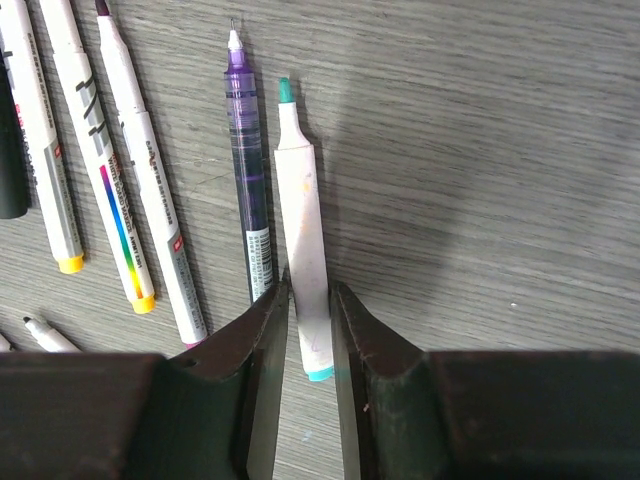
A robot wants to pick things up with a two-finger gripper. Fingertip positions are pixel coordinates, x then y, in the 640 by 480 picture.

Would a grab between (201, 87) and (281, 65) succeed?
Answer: Yes

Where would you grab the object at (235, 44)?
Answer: [[206, 241], [320, 243]]

